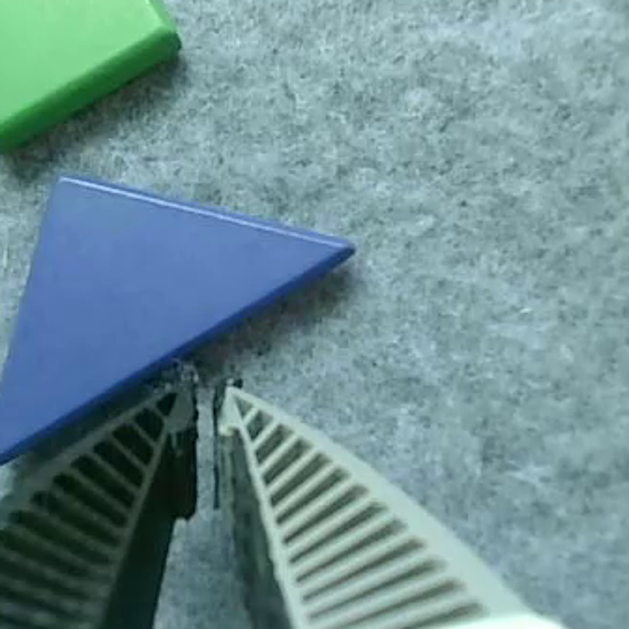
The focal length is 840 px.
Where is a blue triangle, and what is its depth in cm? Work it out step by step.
Pixel: (152, 302)
Edges: (58, 178), (172, 363)
Size in pixels = √((172 - 58)² + (363 - 178)²) = 217 px
Physical size ≈ 3.3 cm
Distance = focal length × physical size / size in pixels = 840 × 3.3 / 217 = 12.8 cm
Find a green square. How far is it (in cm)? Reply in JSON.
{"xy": [40, 2], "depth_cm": 13.4}
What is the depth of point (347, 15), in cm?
13.8
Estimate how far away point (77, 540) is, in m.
0.093
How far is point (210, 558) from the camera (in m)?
0.131
